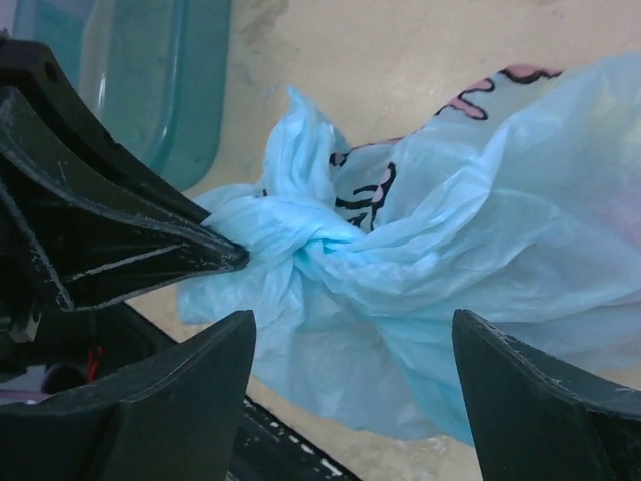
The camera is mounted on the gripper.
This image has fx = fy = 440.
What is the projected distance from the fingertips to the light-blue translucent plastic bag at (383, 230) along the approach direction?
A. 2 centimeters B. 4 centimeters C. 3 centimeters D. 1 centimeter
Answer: B.
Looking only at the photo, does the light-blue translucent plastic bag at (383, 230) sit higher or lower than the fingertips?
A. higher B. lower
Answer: A.
